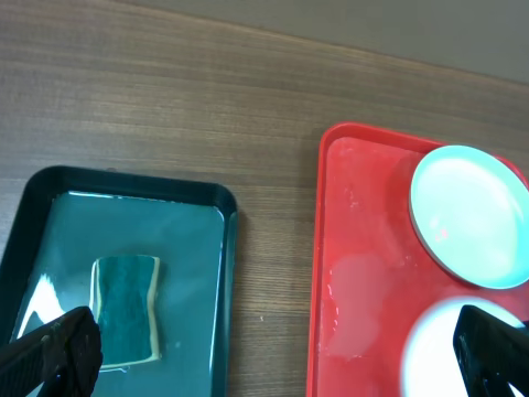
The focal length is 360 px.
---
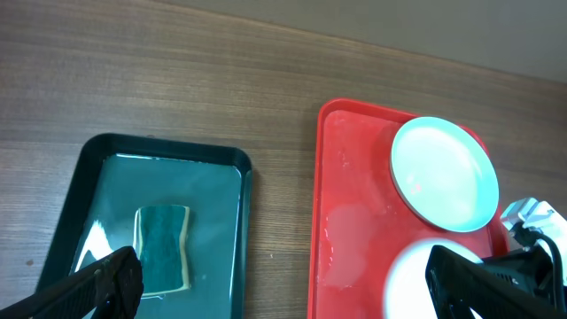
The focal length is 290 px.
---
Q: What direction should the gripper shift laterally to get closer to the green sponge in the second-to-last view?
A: left
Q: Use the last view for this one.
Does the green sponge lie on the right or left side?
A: left
